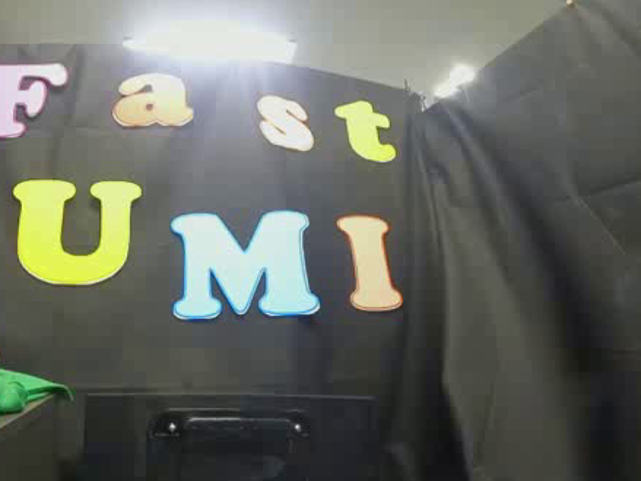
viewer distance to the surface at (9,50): 1.13 m.
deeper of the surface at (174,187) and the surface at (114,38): The surface at (114,38).
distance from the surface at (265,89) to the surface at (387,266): 0.74 m.
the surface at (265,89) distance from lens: 1.47 m.
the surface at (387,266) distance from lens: 1.39 m.
